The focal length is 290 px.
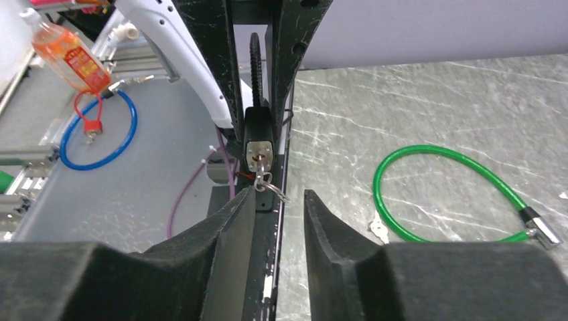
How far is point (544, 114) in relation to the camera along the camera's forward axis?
1.719 ft

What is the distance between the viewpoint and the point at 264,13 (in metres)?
0.17

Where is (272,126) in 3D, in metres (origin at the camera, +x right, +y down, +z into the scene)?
(-0.011, -0.022, 0.196)

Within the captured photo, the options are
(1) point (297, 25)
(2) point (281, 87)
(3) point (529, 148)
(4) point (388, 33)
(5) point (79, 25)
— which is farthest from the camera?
(5) point (79, 25)

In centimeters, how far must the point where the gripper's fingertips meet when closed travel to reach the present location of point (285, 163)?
39.3

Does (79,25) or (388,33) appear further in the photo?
(79,25)

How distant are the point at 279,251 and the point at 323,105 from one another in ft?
1.03

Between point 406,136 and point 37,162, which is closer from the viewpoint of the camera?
point 406,136

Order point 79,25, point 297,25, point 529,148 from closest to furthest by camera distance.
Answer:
point 297,25 < point 529,148 < point 79,25

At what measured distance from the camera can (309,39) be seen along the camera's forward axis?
0.476 feet

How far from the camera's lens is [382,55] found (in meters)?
0.66

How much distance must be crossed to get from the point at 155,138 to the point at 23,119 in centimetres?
209.8

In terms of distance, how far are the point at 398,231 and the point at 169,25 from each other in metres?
0.42

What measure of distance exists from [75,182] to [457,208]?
717 millimetres

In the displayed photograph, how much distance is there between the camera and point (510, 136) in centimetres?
50.9

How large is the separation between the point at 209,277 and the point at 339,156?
48.6 centimetres

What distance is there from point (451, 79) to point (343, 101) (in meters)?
0.23

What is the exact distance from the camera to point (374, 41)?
635 millimetres

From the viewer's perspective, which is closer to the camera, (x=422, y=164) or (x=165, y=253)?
(x=165, y=253)

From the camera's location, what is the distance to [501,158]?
1.608 feet

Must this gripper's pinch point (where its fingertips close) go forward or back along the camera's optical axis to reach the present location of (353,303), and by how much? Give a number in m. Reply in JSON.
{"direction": "back", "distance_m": 0.104}

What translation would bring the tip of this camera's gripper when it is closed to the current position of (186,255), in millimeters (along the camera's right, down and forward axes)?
(-17, 3, -84)

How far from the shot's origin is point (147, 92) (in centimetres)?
71.2

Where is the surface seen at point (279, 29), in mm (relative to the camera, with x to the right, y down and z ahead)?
(-4, -61, 136)

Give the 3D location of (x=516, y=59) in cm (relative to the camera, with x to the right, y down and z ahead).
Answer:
(48.0, -21.0, 60.6)

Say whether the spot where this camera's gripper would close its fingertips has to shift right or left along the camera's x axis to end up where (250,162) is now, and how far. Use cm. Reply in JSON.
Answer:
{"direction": "left", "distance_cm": 1.9}

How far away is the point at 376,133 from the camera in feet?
1.81
